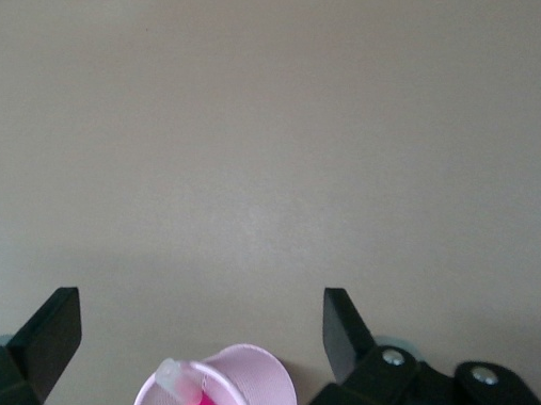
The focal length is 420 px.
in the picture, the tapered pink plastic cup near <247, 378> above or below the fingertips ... below
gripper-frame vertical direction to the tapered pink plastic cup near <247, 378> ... down
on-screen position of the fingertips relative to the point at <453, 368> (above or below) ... above
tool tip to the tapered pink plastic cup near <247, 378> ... 137 mm
